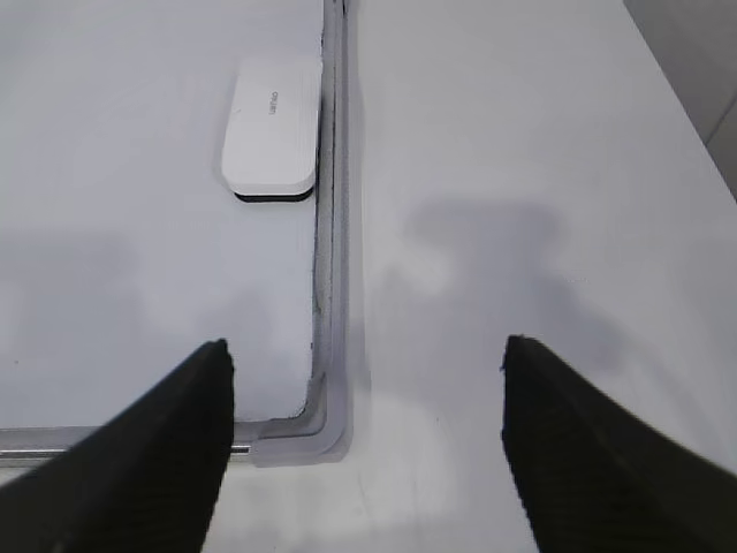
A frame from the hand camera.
- If I'm looking through this camera, how far away is the eraser @ (273, 126)?
- About 14.9 in
- 26 in: is pixel (289, 462) farther than that from the camera?
- No
- How far back is the blackboard @ (116, 173) relative to pixel (456, 466), as seen by the camera?
- About 4.2 in
- What's the camera depth reading for pixel (335, 502)?
- About 10.7 in
- which one closer to camera, pixel (39, 296) or pixel (565, 144)?
- Pixel (39, 296)
- Please report the distance between the lens and pixel (521, 148).
- About 16.2 in
- Say the depth of pixel (7, 230).
- About 14.2 in
